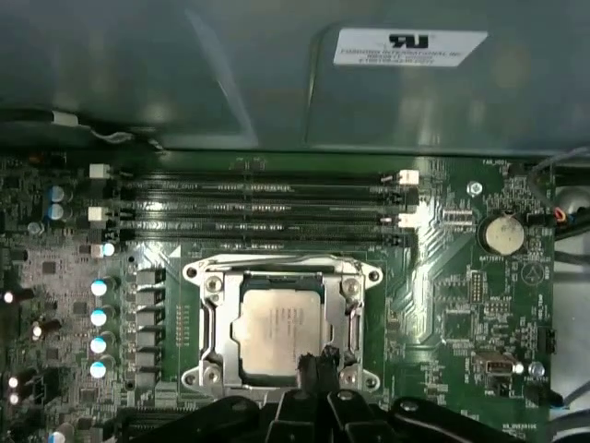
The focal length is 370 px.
point <253, 204> distance from lens (mm)	189
the cpu located at <276, 327> z-depth (mm)	183
point <218, 318> depth (from camera) (mm)	185
point <472, 273> distance from viewpoint (mm)	192
